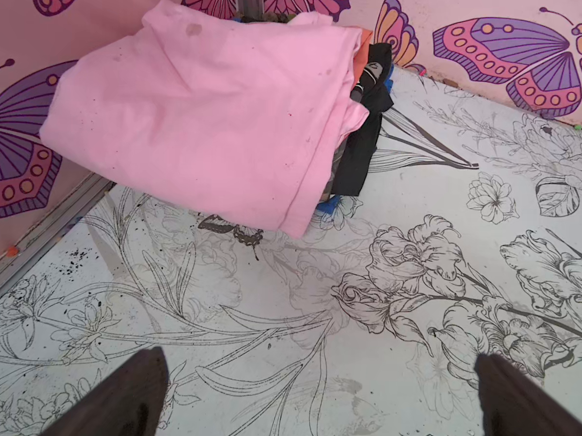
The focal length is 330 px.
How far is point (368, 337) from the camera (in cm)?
26.3
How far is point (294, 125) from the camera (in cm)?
27.4
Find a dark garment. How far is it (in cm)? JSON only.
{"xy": [356, 175], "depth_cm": 33.1}
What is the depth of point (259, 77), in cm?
30.4
